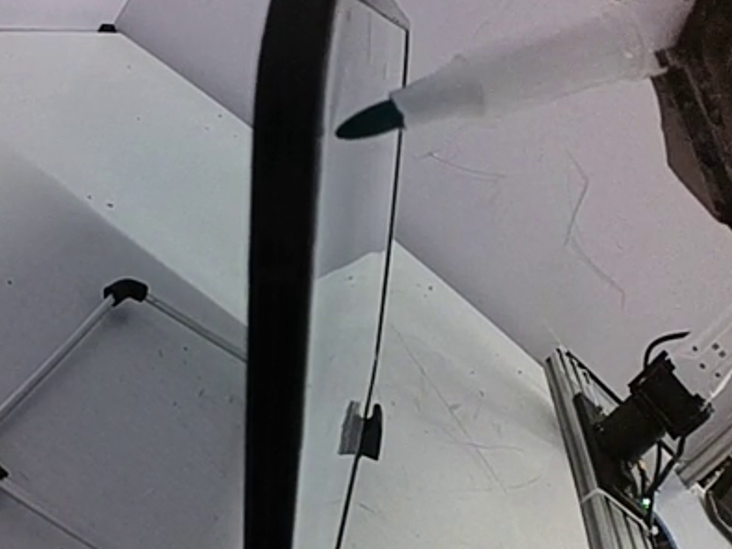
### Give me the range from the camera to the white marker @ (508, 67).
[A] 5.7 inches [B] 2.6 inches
B

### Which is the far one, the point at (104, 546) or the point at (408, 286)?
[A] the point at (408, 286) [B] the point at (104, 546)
A

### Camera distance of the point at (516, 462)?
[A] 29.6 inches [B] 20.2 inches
B

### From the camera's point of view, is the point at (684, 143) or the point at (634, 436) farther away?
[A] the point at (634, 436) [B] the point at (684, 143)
A

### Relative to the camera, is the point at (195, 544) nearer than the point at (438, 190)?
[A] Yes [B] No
A

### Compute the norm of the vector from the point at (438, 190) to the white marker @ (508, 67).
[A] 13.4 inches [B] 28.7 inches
B

